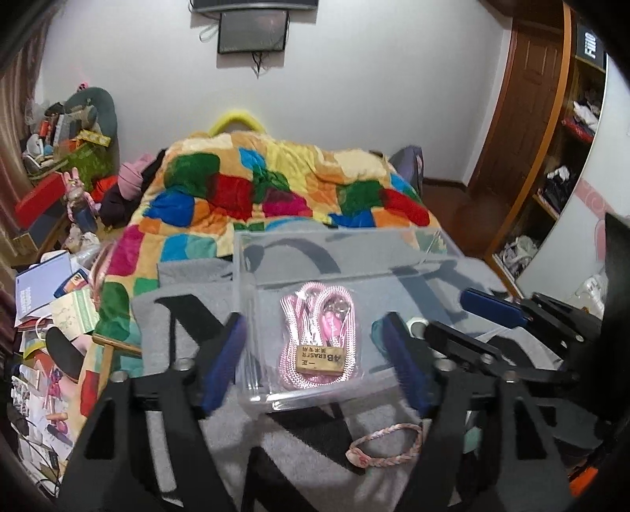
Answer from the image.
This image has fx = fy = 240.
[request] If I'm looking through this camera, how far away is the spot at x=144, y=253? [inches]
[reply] That's 16.7 inches.
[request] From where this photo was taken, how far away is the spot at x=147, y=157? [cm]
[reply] Its depth is about 72.0 centimetres.
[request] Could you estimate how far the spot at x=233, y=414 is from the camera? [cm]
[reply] I'd say 16.7 centimetres.
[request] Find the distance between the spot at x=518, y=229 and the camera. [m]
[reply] Roughly 1.153 metres from the viewpoint.
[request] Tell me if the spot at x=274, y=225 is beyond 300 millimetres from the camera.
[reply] Yes.
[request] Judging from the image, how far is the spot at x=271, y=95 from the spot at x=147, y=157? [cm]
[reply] roughly 92.5 centimetres
